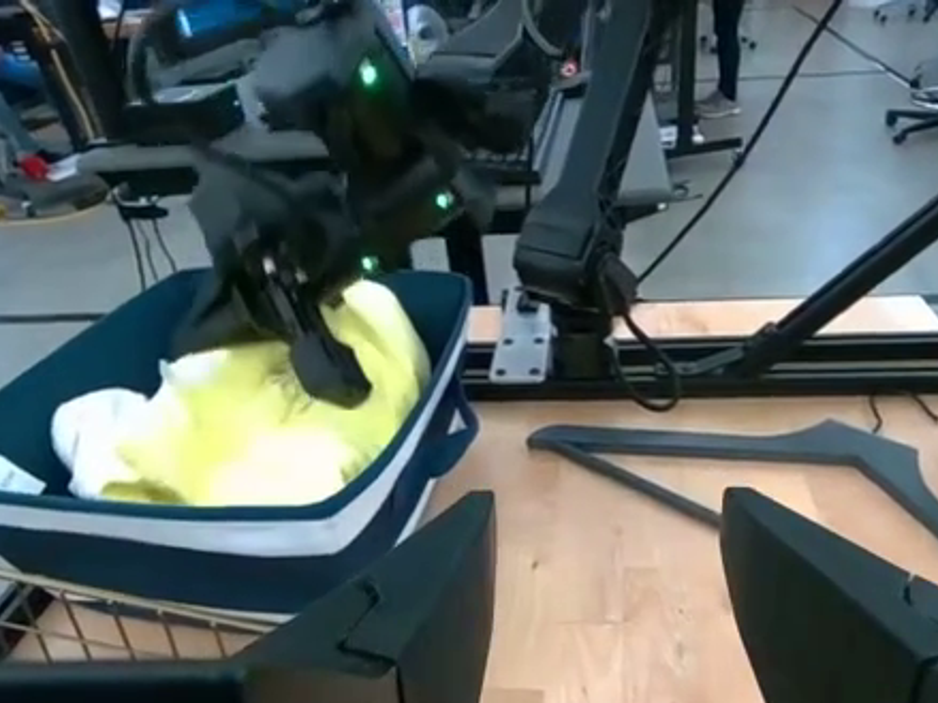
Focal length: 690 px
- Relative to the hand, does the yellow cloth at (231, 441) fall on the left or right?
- Left.
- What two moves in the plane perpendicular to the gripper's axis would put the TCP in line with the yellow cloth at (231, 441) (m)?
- 0.189 m to the left / 0.106 m down.
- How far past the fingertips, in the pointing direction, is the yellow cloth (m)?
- Approx. 0.267 m.
